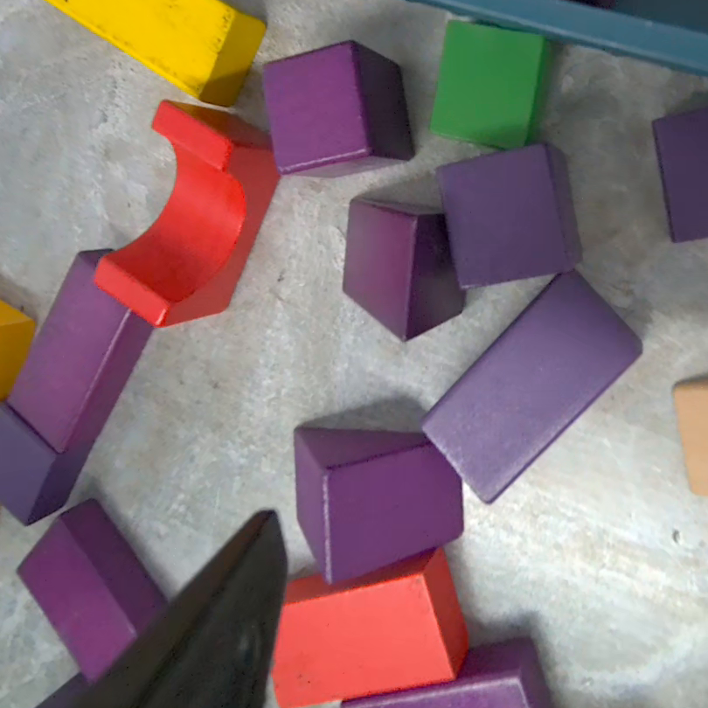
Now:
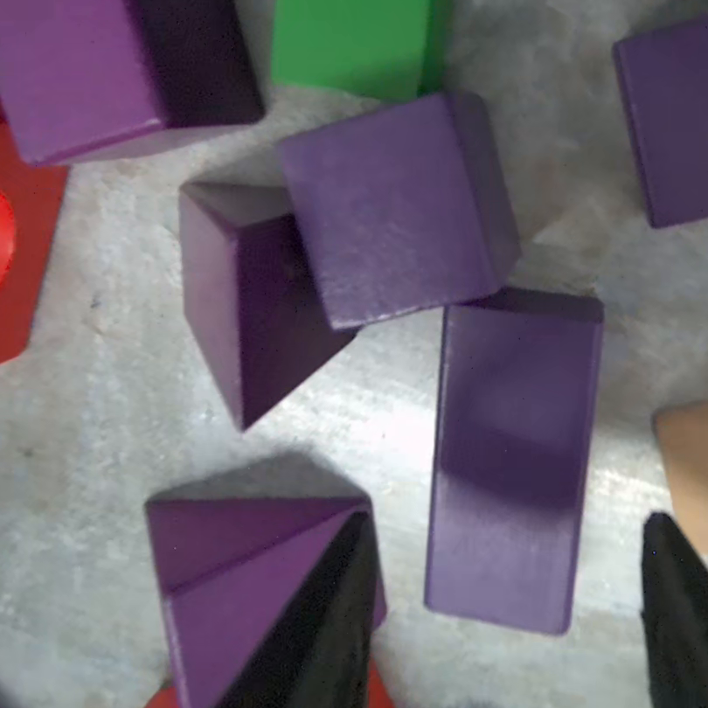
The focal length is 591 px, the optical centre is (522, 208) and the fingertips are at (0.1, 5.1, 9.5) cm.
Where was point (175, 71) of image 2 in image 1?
[373, 122]
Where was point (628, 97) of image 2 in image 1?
[661, 158]
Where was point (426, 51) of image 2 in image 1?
[530, 119]
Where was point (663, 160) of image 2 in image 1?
[682, 199]
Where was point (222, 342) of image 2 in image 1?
[394, 288]
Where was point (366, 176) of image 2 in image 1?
[493, 191]
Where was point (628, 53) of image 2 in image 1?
[661, 129]
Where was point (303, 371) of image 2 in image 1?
[438, 319]
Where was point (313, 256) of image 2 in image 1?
[453, 240]
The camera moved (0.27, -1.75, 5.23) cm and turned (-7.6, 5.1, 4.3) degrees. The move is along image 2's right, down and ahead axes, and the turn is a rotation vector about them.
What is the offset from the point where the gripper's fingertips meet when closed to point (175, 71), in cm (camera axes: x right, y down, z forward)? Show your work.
Match in image 1: (373, 122)
Lens distortion: small
Corrected for the turn = (373, 122) rotated by (7.6, -5.1, -4.3) degrees = (301, 51)
Parallax in x = 301 - 175 = 126 px
Pixels from centre = 301 - 522 = -221 px
Depth = (focal length × move right - pixels from centre × move ahead) / parallax = (591 × 0.27 - (-221) × 5.23) / 126 = (159.57 - (-1155.83)) / 126 = 1315.4 / 126 = 10.4 cm
Right of the camera = (x - centre x) × depth / focal length = (175 - 522) × 10.4 / 591 = -6.1 cm
Down from the camera = (y - centre y) × depth / focal length = (71 - 208) × 10.4 / 591 = -2.4 cm
Offset = (right, down, depth) - fingertips = (-6.1, -2.4, 10.4) - (0.1, 5.1, 9.5) = (-6.2, -7.5, 0.9) cm
Would closing now pinch that exact spot? no
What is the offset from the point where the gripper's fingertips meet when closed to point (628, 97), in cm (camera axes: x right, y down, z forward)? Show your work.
Match in image 1: (661, 158)
Lens distortion: small
Corrected for the turn = (661, 158) rotated by (7.6, -5.1, -4.3) degrees = (602, 71)
Parallax in x = 602 - 628 = -26 px
Pixels from centre = 602 - 522 = 80 px
Depth = (focal length × move right - pixels from centre × move ahead) / parallax = (591 × 0.27 - 80 × 5.23) / (-26) = (159.57 - 418.4) / (-26) = -258.83 / (-26) = 10.0 cm
Right of the camera ≈ 1.8 cm
Down from the camera ≈ -1.7 cm
Offset = (right, down, depth) - fingertips = (1.8, -1.7, 10.0) - (0.1, 5.1, 9.5) = (1.7, -6.8, 0.5) cm
Would closing now pinch that exact spot? no
